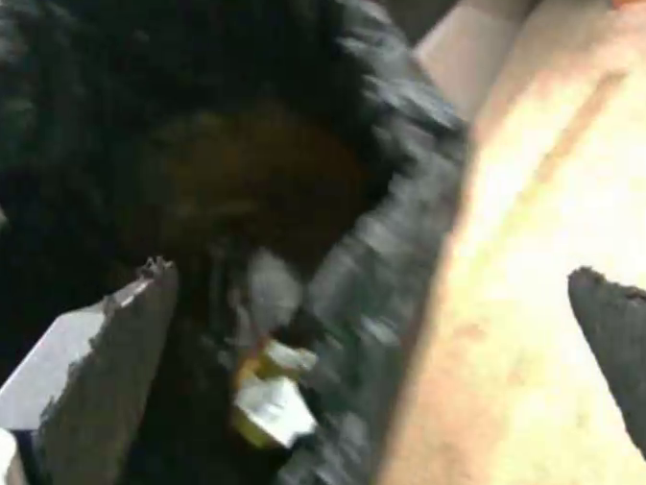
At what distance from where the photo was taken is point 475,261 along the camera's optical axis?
0.686 meters

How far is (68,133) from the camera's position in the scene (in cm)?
28.8

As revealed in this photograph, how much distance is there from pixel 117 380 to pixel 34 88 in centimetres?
23.0

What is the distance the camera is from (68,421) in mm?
75

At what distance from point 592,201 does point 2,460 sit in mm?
717

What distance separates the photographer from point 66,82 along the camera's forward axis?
275mm

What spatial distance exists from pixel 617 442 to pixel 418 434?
20.3cm

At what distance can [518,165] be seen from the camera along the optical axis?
0.789 meters

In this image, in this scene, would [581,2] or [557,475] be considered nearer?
[557,475]

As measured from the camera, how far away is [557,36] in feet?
3.335

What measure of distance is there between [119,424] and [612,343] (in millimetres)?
106

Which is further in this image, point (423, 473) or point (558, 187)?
point (558, 187)

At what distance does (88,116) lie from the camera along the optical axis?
29.1 centimetres

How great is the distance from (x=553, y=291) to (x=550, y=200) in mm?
154

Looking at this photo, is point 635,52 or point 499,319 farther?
point 635,52

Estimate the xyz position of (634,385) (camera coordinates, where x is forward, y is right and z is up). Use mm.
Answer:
(95, 65, -23)

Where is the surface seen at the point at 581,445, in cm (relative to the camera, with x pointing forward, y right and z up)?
(43.3, 24.8, -14.6)

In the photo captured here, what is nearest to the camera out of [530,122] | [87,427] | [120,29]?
[87,427]

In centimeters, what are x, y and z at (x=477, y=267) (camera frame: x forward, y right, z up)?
(67.4, 22.5, -2.8)

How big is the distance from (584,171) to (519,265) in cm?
16.9

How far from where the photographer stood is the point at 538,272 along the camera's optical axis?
607 millimetres

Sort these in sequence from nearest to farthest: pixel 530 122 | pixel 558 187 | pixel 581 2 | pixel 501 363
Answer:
pixel 501 363 → pixel 558 187 → pixel 530 122 → pixel 581 2

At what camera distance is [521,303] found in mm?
588
